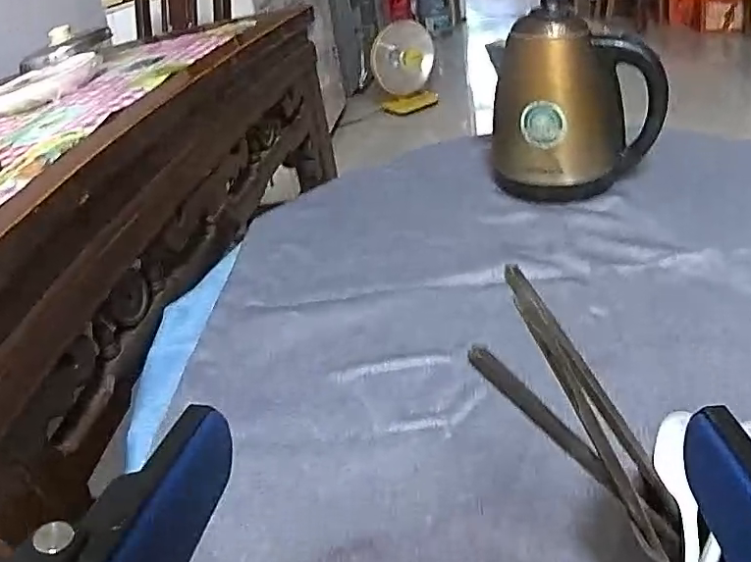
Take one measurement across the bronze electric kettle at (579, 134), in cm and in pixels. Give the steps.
Actual span ≈ 21.3 cm
Edge pixels: (579, 19), (579, 199)
Span in pixels = 199 − 19 = 180 px
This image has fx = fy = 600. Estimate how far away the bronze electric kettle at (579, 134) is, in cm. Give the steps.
Depth = focal length × actual span / span in pixels = 600 × 21.3 / 180 = 71.0 cm
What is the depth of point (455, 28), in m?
4.257
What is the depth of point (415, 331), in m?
0.540
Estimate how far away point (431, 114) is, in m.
2.778
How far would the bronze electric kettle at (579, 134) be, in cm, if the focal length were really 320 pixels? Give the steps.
Depth = focal length × actual span / span in pixels = 320 × 21.3 / 180 = 37.9 cm
